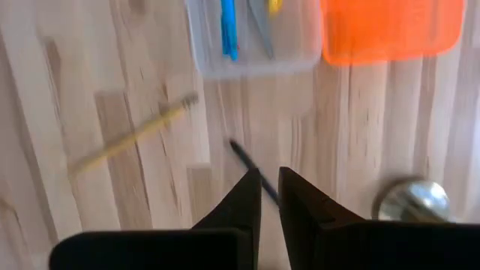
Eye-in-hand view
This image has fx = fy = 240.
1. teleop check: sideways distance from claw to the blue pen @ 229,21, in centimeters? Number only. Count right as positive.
-2.8
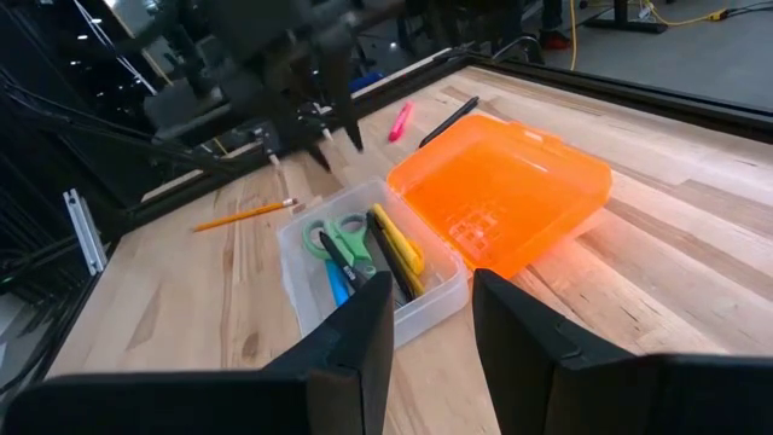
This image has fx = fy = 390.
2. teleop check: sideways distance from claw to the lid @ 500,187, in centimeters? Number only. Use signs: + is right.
9.7
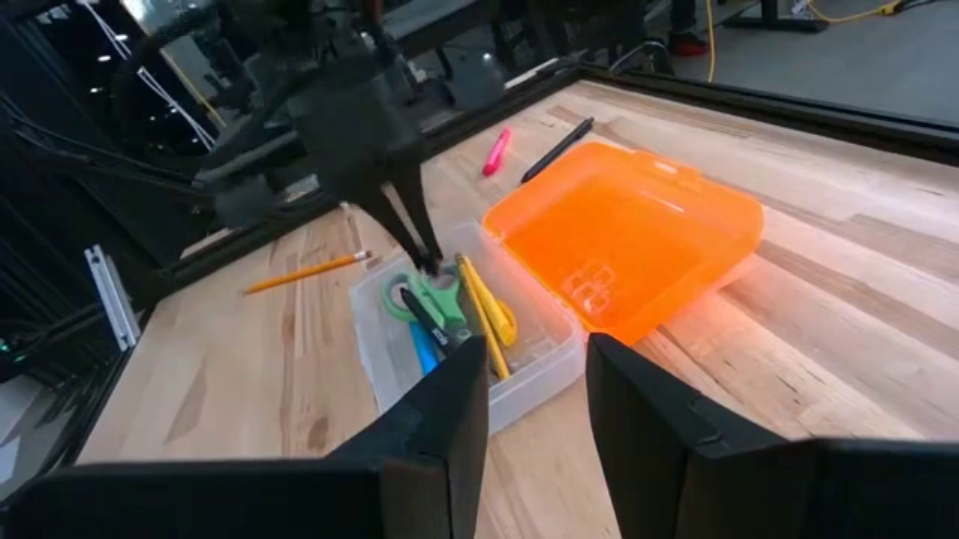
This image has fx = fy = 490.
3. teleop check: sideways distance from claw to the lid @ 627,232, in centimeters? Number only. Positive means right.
10.0
